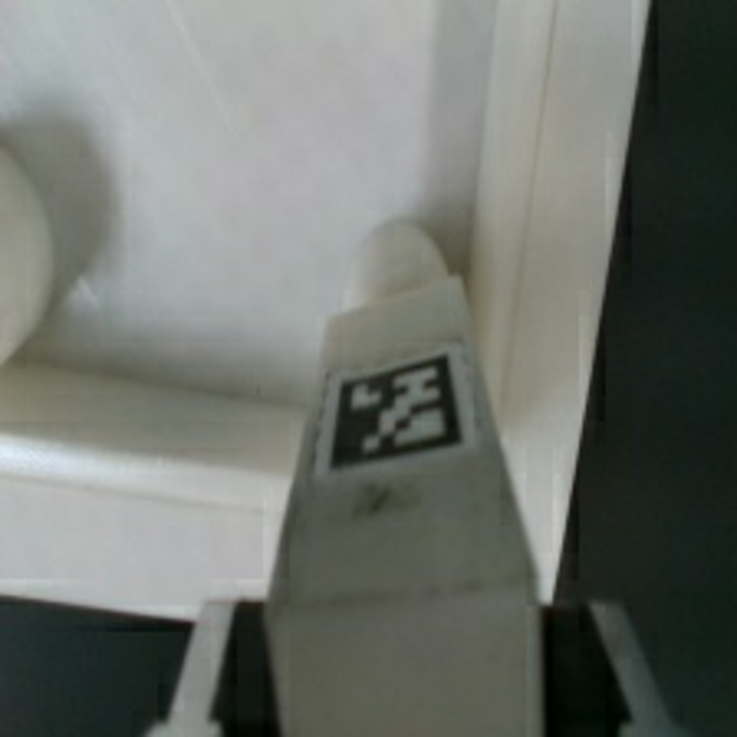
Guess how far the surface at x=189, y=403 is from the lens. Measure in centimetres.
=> Looks like 15.1 cm.
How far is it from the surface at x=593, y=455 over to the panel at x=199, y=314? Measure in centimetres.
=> Just about 12.5 cm.
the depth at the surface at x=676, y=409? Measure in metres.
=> Somewhere near 0.166 m.
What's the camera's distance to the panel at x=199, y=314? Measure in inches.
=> Around 5.9 in.
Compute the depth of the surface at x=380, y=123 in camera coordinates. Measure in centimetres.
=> The depth is 14.2 cm.
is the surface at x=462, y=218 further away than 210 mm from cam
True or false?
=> False.
